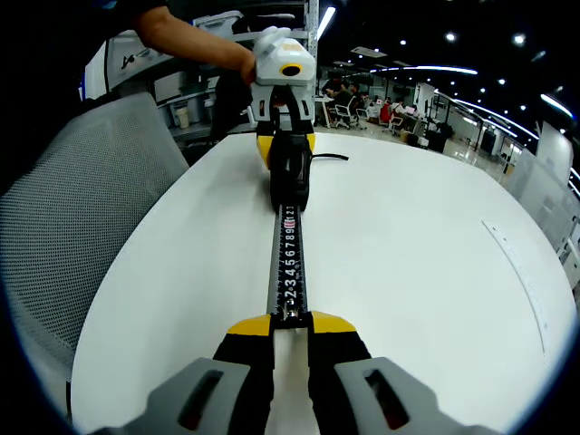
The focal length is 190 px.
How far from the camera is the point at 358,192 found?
276 millimetres

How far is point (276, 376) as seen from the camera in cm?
9.6

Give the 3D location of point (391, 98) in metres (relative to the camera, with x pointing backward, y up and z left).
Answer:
(-4.490, 3.946, -3.053)

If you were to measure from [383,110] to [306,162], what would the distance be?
5.437 meters

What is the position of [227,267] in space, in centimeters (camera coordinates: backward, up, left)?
(-16.5, -4.0, 6.0)

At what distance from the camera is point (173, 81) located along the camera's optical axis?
1.241m

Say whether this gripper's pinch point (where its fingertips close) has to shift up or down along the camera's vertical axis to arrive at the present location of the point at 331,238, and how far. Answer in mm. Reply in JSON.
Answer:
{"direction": "up", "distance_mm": 46}

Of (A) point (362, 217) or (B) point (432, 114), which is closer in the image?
(A) point (362, 217)

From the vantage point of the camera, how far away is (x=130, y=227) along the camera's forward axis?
0.720 ft

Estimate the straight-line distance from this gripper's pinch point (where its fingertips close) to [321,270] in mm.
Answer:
50

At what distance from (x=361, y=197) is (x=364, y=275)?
0.454 feet

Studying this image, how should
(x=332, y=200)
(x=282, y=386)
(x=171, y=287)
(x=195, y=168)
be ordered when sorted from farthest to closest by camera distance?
1. (x=195, y=168)
2. (x=332, y=200)
3. (x=171, y=287)
4. (x=282, y=386)

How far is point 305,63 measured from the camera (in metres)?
0.179

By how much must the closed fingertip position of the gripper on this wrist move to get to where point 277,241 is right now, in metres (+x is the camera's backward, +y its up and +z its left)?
(-0.049, 0.046, 0.019)

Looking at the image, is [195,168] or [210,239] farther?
[195,168]

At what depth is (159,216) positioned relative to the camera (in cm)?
22.0

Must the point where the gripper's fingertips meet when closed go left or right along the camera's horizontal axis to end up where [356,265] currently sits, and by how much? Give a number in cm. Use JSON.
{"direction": "right", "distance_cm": 5.5}

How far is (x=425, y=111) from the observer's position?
12.492ft

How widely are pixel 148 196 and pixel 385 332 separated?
37.4 cm

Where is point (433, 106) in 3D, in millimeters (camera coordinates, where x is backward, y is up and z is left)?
(-3609, 3378, -4018)

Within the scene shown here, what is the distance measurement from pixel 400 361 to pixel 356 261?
0.103 metres

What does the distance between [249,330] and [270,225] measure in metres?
0.140

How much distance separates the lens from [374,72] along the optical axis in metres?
4.131

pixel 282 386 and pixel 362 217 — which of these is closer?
pixel 282 386

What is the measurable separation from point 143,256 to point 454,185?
613 mm

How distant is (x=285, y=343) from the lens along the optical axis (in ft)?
0.377

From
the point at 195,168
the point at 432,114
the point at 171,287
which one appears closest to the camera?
the point at 171,287
